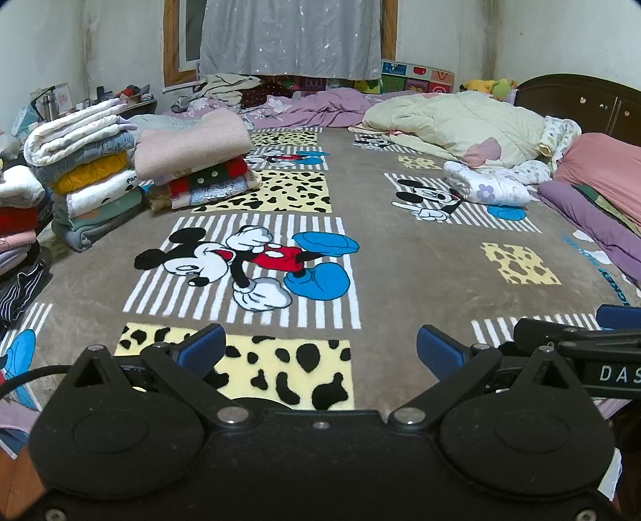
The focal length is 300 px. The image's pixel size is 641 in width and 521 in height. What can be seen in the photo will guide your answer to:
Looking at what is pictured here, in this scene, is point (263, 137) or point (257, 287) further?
point (263, 137)

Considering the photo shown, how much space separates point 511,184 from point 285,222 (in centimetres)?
59.9

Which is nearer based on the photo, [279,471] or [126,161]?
[279,471]

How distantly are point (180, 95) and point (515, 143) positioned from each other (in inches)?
75.41

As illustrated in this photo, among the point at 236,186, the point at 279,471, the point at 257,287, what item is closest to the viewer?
the point at 279,471

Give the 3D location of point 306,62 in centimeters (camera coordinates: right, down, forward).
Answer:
(-10.2, -120.3, 154.8)

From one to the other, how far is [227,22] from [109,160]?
1.532 metres

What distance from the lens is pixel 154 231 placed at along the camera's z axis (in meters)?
0.536

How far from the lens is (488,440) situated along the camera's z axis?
4.7 centimetres

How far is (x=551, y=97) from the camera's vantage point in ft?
3.318

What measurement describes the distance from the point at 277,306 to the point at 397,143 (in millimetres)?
1009

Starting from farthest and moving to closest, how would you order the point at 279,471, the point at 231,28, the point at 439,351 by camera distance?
the point at 231,28, the point at 439,351, the point at 279,471

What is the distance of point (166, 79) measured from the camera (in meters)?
1.567

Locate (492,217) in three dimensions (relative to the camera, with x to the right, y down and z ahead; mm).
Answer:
(412, -100, 639)

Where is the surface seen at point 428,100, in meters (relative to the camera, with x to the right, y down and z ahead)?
(0.475, -0.708, 1.146)

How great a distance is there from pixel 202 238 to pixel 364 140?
93.5cm

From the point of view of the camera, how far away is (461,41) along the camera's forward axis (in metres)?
1.489

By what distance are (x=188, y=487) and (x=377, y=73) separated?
2.010 m

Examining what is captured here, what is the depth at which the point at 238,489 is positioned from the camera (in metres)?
0.039

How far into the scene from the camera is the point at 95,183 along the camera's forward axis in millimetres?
465

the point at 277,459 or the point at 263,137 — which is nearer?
the point at 277,459

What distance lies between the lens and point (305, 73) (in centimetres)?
159.2

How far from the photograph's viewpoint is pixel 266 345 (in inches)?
13.26
